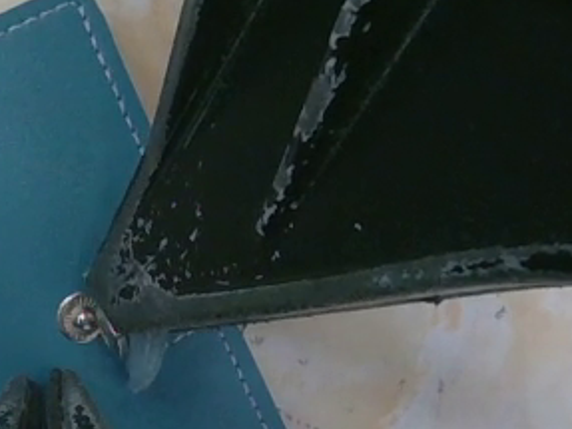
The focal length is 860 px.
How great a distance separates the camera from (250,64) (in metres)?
0.12

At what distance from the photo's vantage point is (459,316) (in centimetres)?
20.9

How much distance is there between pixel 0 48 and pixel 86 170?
0.082ft

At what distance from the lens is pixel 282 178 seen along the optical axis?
0.11 meters

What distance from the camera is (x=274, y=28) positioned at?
11.4 centimetres

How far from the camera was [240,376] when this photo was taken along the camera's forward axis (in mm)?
156

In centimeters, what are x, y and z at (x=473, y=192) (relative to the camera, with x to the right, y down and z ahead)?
(1.9, -0.2, 9.9)

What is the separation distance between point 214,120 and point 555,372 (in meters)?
0.13

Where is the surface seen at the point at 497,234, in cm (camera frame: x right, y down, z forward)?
(2.1, 0.2, 9.7)

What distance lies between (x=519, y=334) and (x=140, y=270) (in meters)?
0.12

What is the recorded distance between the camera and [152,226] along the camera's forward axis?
12.8 centimetres

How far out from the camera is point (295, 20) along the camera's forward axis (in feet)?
0.37

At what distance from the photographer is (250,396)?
0.16 metres

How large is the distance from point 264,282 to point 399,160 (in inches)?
0.95

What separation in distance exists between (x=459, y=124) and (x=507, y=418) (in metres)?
0.13

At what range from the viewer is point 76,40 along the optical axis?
0.15 m

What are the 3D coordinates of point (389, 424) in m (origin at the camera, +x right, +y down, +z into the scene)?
(0.022, 0.047, 0.202)
